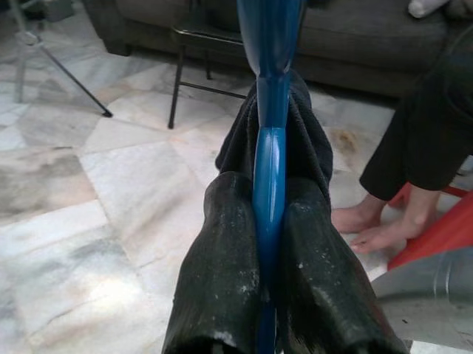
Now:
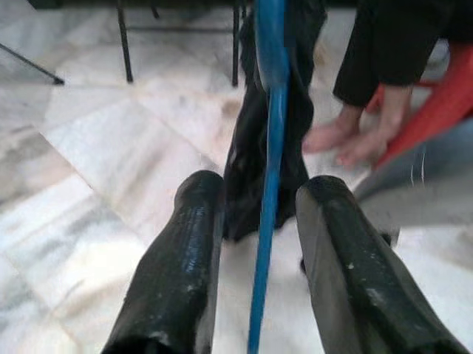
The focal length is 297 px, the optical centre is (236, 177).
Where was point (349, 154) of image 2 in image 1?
[366, 243]
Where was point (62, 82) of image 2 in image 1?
[110, 115]
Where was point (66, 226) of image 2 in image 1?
[72, 249]
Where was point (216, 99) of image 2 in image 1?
hidden
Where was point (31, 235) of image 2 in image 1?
[36, 250]
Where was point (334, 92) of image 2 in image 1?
[360, 180]
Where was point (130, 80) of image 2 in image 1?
[171, 127]
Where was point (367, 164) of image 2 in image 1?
[383, 257]
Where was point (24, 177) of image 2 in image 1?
[48, 192]
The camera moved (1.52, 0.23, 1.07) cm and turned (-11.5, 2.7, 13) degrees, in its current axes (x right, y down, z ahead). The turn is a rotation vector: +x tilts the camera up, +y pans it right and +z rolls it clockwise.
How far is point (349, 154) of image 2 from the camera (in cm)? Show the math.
In image 1: (366, 243)
Lens distortion: small
Corrected for the turn = (366, 243) rotated by (11.5, -2.7, -13) degrees = (352, 154)
Parallax in x = 352 - 349 = 3 px, too small to triangulate
Depth ≈ 86.1 cm
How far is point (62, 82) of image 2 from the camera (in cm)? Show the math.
In image 1: (110, 115)
Lens distortion: small
Corrected for the turn = (110, 115) rotated by (11.5, -2.7, -13) degrees = (67, 83)
Parallax in x = 67 - 62 = 5 px, too small to triangulate
Depth ≈ 110.4 cm
